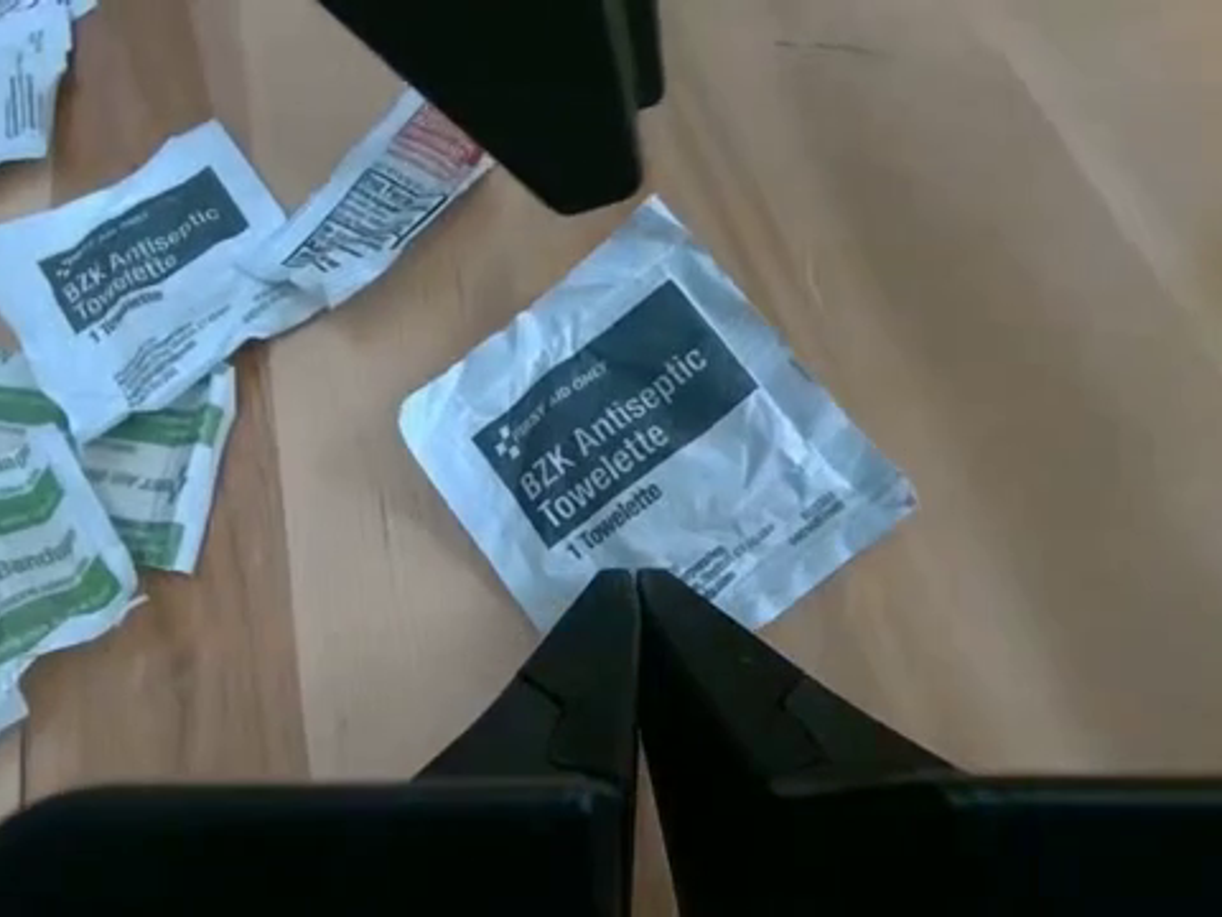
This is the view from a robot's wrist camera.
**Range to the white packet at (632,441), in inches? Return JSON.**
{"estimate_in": 3.9}

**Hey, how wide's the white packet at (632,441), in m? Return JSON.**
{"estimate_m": 0.044}

